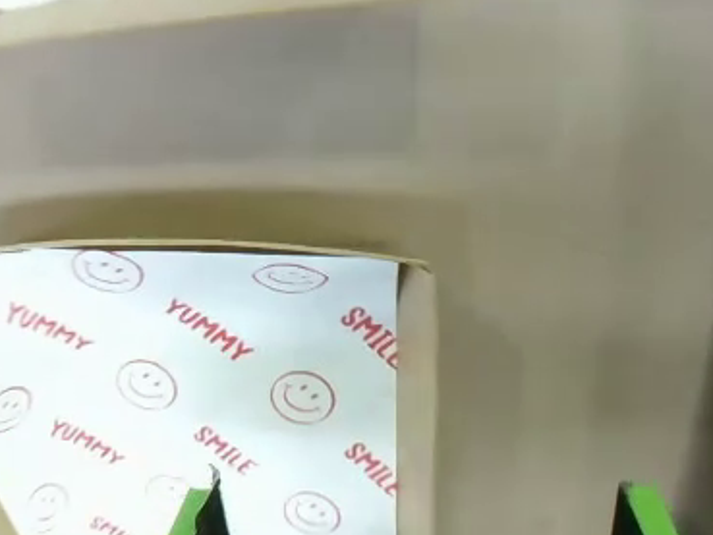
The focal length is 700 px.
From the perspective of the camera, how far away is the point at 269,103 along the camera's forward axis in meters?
0.163

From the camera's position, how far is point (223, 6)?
0.458 feet

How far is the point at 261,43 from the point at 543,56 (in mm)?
65

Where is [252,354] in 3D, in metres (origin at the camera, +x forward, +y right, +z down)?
(0.188, -0.028, 0.023)

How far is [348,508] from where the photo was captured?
20.8 cm

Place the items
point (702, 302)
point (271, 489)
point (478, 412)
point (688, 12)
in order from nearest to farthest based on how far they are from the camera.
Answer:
point (688, 12)
point (702, 302)
point (478, 412)
point (271, 489)

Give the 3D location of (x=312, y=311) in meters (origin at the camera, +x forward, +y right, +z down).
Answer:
(0.180, -0.011, 0.011)

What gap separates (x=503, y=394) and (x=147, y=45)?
130 millimetres

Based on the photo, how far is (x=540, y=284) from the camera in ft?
0.567

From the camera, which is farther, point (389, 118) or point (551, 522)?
point (551, 522)

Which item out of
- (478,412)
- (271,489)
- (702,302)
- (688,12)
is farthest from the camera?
(271,489)

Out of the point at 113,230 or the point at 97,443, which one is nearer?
the point at 113,230

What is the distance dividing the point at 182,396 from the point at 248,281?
0.166ft

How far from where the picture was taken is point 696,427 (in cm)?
18.4

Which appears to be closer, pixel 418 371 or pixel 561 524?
pixel 418 371

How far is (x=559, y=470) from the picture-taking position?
7.64 inches

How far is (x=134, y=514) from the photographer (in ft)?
0.720

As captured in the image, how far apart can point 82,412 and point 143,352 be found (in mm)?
30

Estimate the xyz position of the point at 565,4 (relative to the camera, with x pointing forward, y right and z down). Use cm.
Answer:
(14.6, 4.6, -6.0)

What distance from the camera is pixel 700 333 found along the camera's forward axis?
0.565ft

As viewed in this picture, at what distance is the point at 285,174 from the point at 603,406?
10.6cm

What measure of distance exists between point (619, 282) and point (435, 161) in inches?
2.21

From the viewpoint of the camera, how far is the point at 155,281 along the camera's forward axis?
16.9 cm
